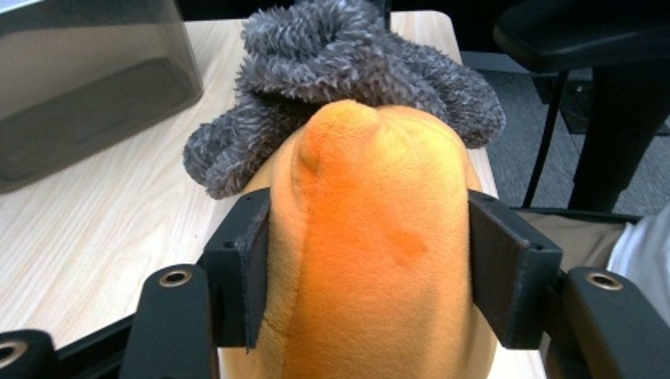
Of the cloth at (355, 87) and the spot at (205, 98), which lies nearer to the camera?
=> The closer one is the cloth at (355, 87).
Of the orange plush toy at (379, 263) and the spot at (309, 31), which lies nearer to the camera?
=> The closer one is the orange plush toy at (379, 263).
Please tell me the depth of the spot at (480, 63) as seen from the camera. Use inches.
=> Its depth is about 50.8 in.
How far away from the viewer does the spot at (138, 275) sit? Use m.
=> Around 0.216 m.
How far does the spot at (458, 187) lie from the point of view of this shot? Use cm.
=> About 8.9 cm from the camera.
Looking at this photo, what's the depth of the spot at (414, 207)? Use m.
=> 0.083 m from the camera.
